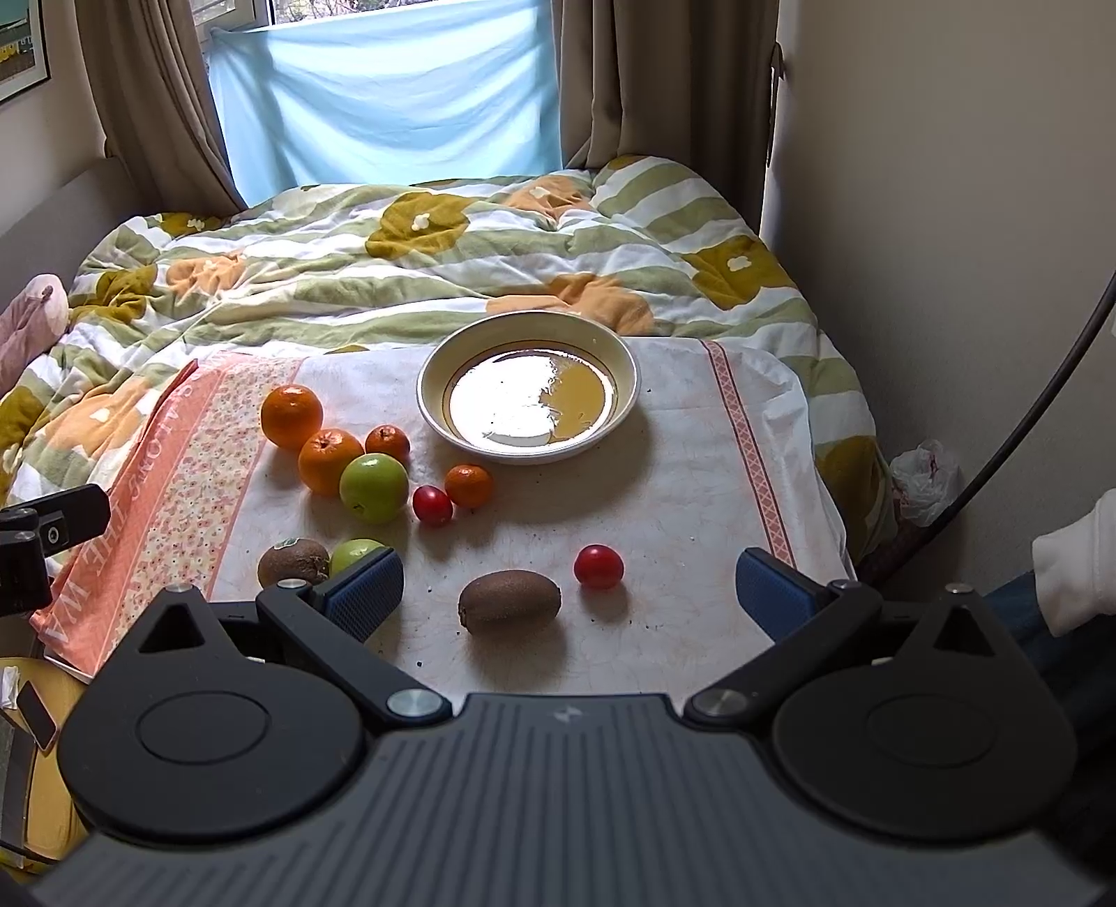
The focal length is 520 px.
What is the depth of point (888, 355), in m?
0.91
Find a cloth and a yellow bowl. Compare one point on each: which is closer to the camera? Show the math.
Cloth: at (401, 95), depth ≈ 134.0 cm
Yellow bowl: at (521, 385), depth ≈ 49.6 cm
Comparison: 49.6 < 134.0
Answer: yellow bowl
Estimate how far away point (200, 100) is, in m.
1.10
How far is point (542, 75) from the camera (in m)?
1.34
